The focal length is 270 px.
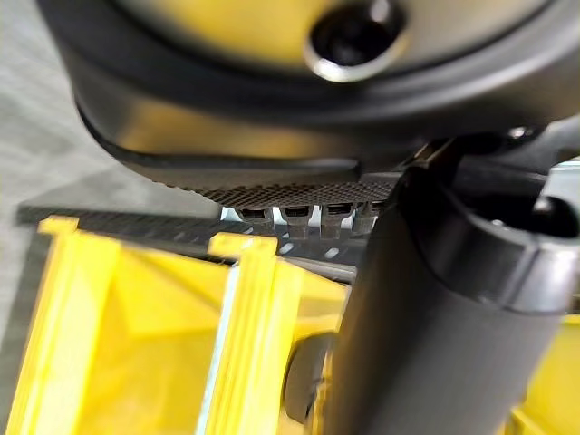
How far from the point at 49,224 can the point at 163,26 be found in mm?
665

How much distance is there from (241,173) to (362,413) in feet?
0.249

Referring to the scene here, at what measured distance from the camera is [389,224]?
0.216ft

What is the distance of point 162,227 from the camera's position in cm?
43.2

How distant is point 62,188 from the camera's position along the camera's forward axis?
629 mm

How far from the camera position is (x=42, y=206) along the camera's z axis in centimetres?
59.5

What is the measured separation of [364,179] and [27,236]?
79.6 cm

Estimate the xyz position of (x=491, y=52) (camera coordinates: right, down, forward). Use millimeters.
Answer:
(28, -26, 39)

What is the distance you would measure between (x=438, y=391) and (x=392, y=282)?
0.027 metres

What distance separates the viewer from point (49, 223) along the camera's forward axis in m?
0.521

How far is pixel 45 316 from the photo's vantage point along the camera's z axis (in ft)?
1.589

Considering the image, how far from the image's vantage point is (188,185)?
7.4cm

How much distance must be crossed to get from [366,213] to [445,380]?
6.3 centimetres

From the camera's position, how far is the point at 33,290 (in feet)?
1.997

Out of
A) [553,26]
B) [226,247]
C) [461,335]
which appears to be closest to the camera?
[553,26]

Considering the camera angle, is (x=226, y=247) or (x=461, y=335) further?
(x=226, y=247)

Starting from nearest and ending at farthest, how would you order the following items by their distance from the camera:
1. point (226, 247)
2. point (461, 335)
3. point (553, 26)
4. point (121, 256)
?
point (553, 26)
point (461, 335)
point (226, 247)
point (121, 256)

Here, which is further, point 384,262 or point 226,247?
point 226,247

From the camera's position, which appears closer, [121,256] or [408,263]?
[408,263]

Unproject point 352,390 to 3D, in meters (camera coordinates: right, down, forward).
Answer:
(0.016, 0.047, 0.081)

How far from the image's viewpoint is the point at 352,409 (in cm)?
8.2

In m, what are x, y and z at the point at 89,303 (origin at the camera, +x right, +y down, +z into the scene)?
(-0.409, 0.138, 0.532)
